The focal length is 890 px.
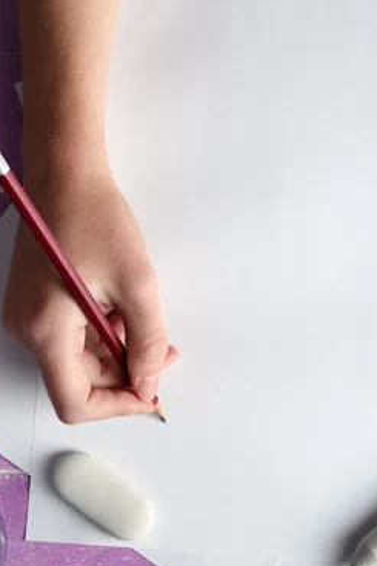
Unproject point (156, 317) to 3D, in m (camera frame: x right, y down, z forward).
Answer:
(-0.02, 0.02, 0.57)

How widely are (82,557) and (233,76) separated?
0.36m

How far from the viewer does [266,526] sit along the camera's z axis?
0.61 meters

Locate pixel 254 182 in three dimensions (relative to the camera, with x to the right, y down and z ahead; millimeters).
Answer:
(45, -69, 609)

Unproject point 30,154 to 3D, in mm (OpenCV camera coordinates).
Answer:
(-105, -85, 594)

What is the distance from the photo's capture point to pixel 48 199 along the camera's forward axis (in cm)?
57

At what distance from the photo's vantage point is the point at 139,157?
615mm

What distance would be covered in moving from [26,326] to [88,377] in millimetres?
54

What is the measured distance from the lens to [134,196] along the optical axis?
615mm

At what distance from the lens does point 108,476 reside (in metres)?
0.62

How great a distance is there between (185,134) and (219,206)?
0.05m

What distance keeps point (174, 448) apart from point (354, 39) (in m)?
0.31

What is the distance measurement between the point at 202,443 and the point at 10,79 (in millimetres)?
287

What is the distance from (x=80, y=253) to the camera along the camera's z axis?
56 centimetres

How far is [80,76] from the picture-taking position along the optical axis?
582mm

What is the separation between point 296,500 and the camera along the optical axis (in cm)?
61

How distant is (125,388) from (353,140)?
0.74 feet

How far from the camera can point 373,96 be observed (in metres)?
0.60
